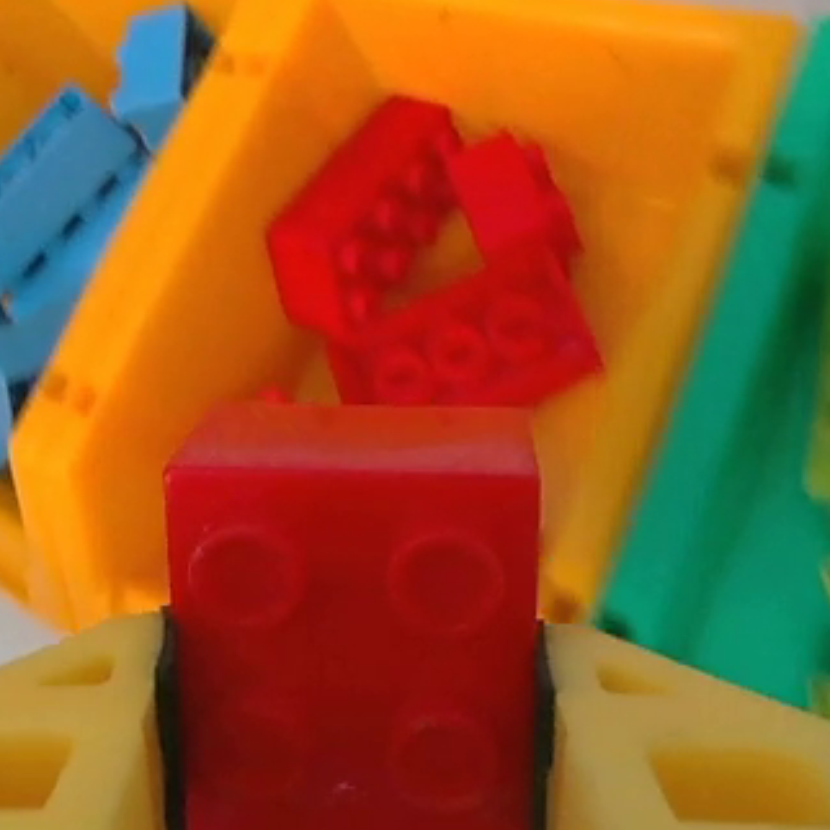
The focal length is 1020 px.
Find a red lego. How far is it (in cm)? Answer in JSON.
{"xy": [351, 545], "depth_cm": 8.1}
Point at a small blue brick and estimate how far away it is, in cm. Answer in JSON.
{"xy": [52, 171], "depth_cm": 28.9}
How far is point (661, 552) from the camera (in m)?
0.169
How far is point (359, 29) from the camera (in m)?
0.251
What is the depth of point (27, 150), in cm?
30.0
